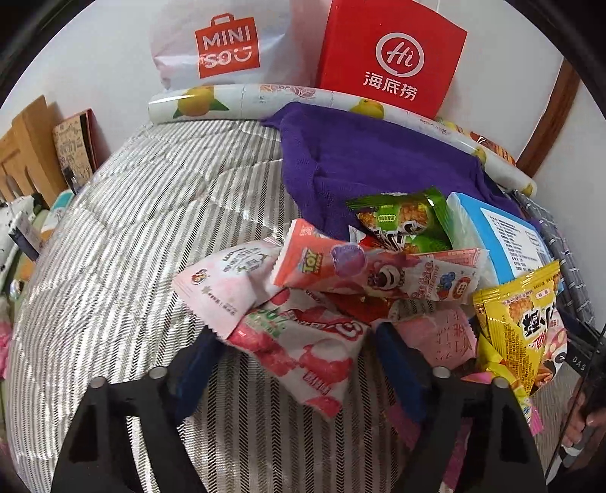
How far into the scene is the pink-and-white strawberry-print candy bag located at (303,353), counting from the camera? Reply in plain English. Along the camera's viewing axis, the pink-and-white strawberry-print candy bag located at (303,353) is 96 millimeters out.
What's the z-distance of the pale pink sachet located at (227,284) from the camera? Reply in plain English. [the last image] In camera coordinates, the pale pink sachet located at (227,284) has a depth of 114 millimeters.
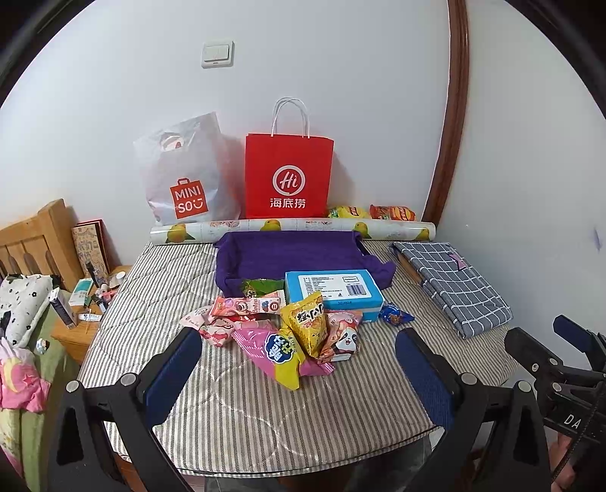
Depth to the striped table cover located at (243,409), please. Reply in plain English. The camera sees the striped table cover located at (243,409) at a depth of 245 millimeters.
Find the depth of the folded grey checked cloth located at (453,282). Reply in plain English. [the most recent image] The folded grey checked cloth located at (453,282) is at a depth of 474 millimeters.
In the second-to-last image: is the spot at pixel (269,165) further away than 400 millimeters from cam No
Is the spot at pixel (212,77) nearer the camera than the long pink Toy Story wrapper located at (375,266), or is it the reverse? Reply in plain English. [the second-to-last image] Between the long pink Toy Story wrapper located at (375,266) and the spot at pixel (212,77), the nearer to the camera turns out to be the long pink Toy Story wrapper located at (375,266).
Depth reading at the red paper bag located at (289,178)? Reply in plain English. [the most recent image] From where the picture was taken, the red paper bag located at (289,178) is about 576 millimeters away.
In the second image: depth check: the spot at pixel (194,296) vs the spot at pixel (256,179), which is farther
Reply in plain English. Measured from the camera, the farther of the spot at pixel (194,296) and the spot at pixel (256,179) is the spot at pixel (256,179).
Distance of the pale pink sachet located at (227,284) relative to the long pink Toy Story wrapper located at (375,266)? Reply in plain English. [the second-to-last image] A straight line from the long pink Toy Story wrapper located at (375,266) to the pale pink sachet located at (227,284) would be 73 millimeters long.
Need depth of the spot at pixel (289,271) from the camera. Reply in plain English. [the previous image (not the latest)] The depth of the spot at pixel (289,271) is 114 millimeters.
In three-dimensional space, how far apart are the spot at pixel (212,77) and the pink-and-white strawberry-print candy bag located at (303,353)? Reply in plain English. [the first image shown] The 3D distance between the spot at pixel (212,77) and the pink-and-white strawberry-print candy bag located at (303,353) comes to 360 millimeters.
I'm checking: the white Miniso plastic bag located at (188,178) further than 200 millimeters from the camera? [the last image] Yes
